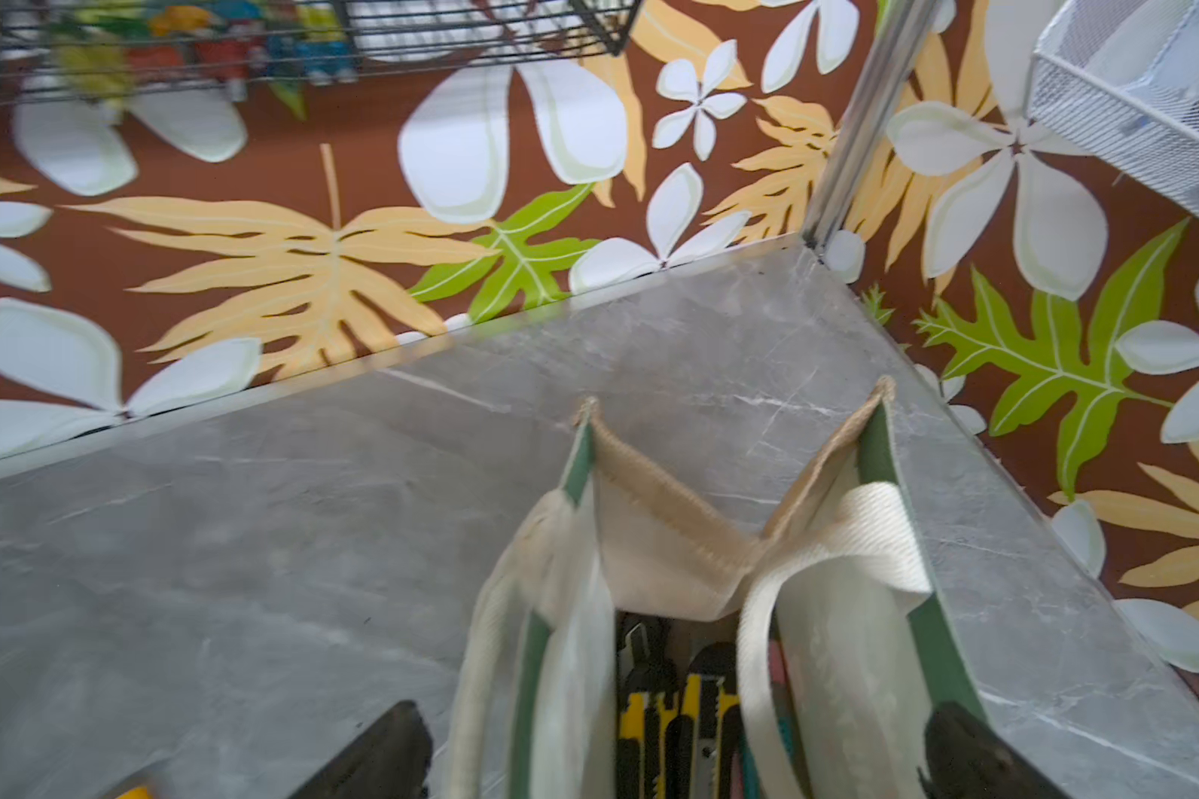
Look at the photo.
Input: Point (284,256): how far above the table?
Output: about 3.7 inches
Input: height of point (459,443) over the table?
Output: about 0.0 inches
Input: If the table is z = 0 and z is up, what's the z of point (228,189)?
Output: about 5.8 inches
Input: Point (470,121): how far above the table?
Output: about 6.6 inches
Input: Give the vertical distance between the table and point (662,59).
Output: about 7.6 inches
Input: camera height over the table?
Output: about 15.5 inches
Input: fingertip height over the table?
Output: about 11.3 inches
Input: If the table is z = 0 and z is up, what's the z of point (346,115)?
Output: about 7.1 inches
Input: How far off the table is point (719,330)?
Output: about 0.0 inches
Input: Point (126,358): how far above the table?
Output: about 1.6 inches
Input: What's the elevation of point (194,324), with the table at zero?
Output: about 2.2 inches
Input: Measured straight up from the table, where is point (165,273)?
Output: about 3.9 inches
